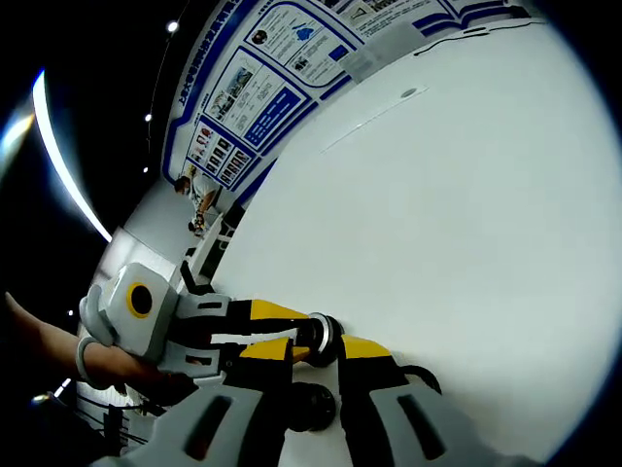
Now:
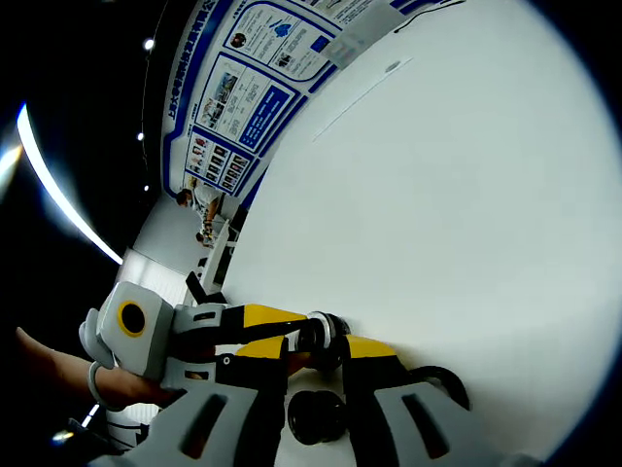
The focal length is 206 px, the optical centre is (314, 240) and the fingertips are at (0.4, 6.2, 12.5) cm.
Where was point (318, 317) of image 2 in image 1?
[318, 318]
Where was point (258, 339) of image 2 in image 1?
[260, 332]
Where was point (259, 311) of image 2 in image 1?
[266, 307]
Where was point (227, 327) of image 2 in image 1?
[232, 317]
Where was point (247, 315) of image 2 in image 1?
[254, 309]
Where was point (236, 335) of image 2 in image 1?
[240, 325]
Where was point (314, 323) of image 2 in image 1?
[314, 322]
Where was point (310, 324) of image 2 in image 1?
[311, 323]
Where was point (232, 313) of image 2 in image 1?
[239, 306]
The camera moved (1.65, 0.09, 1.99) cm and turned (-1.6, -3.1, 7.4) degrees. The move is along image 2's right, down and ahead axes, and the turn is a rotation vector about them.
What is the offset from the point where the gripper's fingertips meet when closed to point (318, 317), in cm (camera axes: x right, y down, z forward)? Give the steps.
Match in image 1: (318, 318)
Lens distortion: too large to triangulate
Depth by eye: about 13.5 cm
Right of the camera: about 0.2 cm
Down from the camera: about 5.3 cm
From the fingertips = (right, down, depth) - fingertips = (0.2, 5.3, 13.5) - (0.4, 6.2, 12.5) = (-0.2, -0.9, 1.0) cm
Between the fingers? maybe
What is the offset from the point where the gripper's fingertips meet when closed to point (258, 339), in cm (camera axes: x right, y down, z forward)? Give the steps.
Match in image 1: (260, 332)
Lens distortion: too large to triangulate
Depth by eye: about 13.6 cm
Right of the camera: about -4.2 cm
Down from the camera: about 7.3 cm
From the fingertips = (right, down, depth) - fingertips = (-4.2, 7.3, 13.6) - (0.4, 6.2, 12.5) = (-4.6, 1.1, 1.1) cm
Between the fingers? maybe
